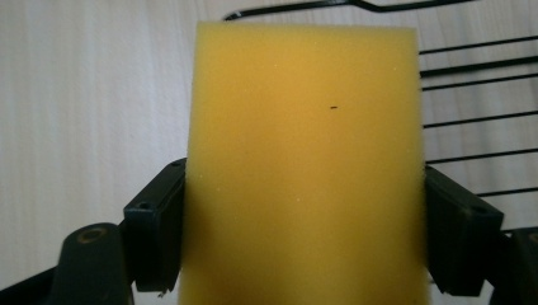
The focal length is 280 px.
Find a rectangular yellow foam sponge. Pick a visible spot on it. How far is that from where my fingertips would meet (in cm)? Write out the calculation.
Where the fingertips would meet: pixel (290, 168), depth ≈ 11.2 cm
Rectangular yellow foam sponge: pixel (303, 230), depth ≈ 7.4 cm
Ahead = object depth - fingertip depth = 7.4 - 11.2 = -3.8 cm
Right of the fingertips ≈ 0.1 cm
Down from the fingertips ≈ 1.5 cm
Straight-line distance = √(ahead² + right² + down²) = √((-3.8)² + 0.1² + 1.5²) = 4.1 cm
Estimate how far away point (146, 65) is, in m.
0.177
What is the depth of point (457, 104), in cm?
16.4
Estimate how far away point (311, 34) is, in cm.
8.0
